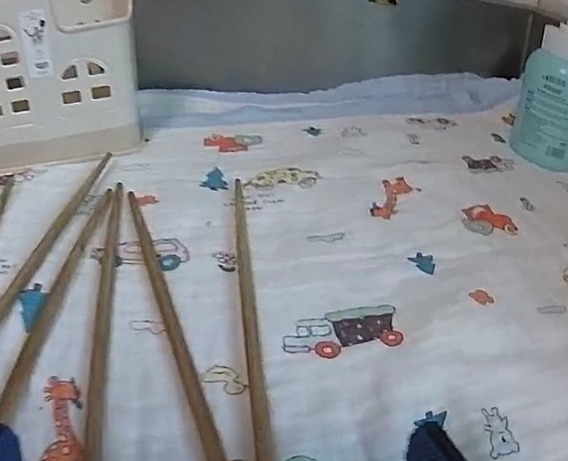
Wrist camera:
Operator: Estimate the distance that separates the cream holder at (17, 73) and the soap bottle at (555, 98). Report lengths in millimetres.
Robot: 419
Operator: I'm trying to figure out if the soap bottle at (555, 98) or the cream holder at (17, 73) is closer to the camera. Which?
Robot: cream holder
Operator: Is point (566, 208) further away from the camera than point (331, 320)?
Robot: Yes
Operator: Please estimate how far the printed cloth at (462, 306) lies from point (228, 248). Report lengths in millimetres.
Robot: 131
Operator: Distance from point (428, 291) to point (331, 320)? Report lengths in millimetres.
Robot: 58
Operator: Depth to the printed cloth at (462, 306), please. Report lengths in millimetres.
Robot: 252
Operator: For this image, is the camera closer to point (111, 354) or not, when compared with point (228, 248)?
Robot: Yes
